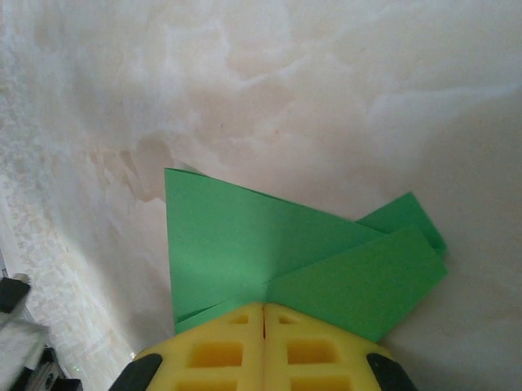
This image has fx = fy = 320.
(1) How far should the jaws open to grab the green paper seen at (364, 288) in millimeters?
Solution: 20 millimeters
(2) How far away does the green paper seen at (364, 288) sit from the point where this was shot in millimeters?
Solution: 69 millimeters
